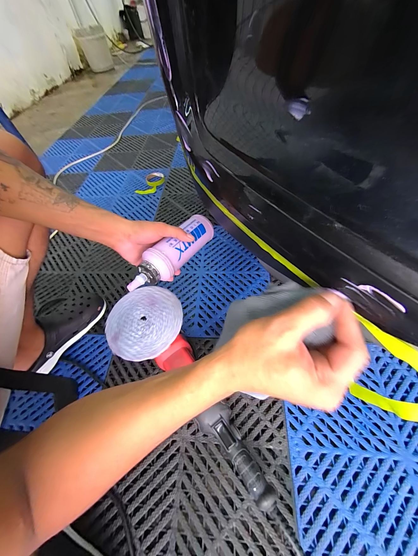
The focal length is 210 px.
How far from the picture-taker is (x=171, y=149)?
114.6cm

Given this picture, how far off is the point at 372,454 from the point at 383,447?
24mm

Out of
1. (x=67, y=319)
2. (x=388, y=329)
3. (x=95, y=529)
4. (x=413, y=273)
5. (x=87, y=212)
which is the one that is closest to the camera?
(x=413, y=273)

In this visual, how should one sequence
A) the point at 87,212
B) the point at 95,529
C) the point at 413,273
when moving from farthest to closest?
1. the point at 95,529
2. the point at 87,212
3. the point at 413,273

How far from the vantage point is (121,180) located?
38.88 inches

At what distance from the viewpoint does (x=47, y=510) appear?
173 mm

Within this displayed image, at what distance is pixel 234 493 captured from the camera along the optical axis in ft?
1.20

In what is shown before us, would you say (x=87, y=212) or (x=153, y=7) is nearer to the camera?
(x=153, y=7)

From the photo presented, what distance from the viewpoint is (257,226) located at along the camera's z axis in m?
0.23

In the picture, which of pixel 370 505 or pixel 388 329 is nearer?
pixel 388 329

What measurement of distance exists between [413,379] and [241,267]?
449 millimetres

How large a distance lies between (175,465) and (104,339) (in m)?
0.32

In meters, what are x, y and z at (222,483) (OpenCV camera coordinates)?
(0.024, 0.366, 0.375)

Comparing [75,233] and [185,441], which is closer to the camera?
[75,233]

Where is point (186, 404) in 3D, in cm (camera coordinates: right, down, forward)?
(-2.0, 11.2, 18.6)

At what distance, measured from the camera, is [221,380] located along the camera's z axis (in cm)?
18.0

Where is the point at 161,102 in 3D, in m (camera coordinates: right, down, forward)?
(-0.348, -1.294, 1.558)

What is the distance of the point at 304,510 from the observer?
0.35 m

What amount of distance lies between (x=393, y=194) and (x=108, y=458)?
0.30 meters

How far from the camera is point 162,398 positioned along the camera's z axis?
7.47 inches

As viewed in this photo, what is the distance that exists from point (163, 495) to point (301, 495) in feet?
0.78

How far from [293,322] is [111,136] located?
1.60m

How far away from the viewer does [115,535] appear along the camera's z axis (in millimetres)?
350
